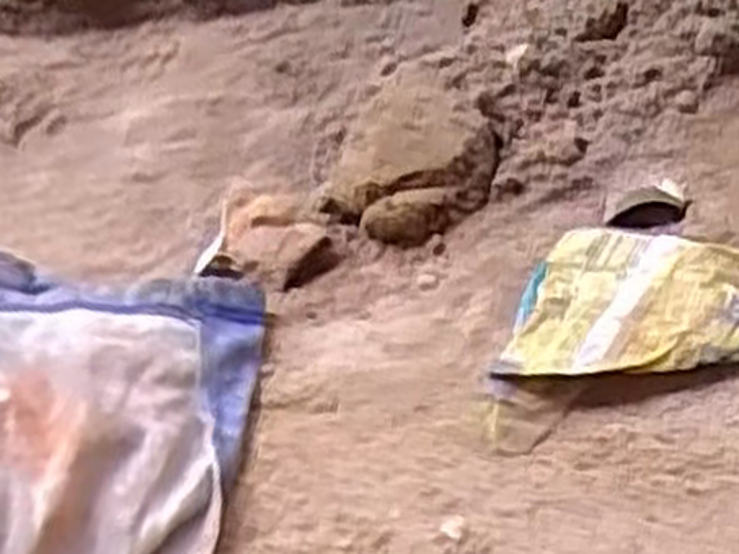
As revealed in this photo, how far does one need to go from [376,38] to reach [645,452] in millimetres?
366

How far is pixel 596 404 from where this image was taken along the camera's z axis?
49.9 centimetres

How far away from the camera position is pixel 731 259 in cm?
53.3

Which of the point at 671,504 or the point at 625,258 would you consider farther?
the point at 625,258

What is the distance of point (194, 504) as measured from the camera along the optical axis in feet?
1.628

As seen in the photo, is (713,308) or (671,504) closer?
(671,504)

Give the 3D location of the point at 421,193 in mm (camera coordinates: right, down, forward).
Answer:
(26, -41, 622)

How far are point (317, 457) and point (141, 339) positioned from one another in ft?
0.295

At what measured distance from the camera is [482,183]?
24.28 inches

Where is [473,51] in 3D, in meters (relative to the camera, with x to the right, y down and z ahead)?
(0.056, -0.120, 0.678)

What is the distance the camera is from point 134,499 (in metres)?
0.490

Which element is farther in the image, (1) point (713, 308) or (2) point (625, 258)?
(2) point (625, 258)

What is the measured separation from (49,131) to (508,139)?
317 mm

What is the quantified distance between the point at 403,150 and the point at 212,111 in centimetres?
15.8

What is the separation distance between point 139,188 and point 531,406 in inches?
13.13

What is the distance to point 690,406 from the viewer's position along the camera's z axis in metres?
0.485

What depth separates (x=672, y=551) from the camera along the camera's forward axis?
1.434 feet

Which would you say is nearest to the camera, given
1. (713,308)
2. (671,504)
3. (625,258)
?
(671,504)

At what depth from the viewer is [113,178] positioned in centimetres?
77.1

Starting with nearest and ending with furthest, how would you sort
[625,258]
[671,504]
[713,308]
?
[671,504] → [713,308] → [625,258]

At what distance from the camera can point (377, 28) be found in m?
0.770

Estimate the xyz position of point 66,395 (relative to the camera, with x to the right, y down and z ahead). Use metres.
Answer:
(-0.111, 0.045, 0.515)

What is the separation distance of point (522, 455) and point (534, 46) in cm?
25.6
